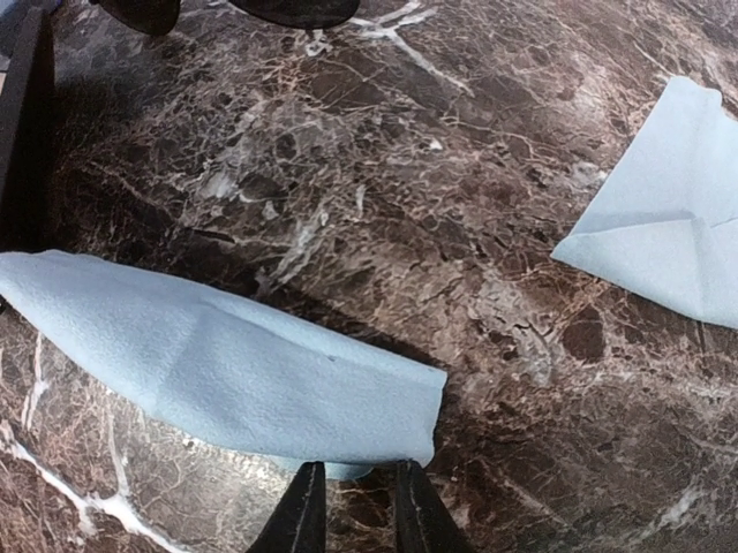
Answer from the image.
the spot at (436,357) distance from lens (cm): 11.4
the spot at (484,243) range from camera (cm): 11.8
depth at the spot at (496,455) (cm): 10.5
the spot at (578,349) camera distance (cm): 10.8
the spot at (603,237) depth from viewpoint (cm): 9.5
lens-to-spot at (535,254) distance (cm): 11.5
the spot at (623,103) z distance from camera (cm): 12.0
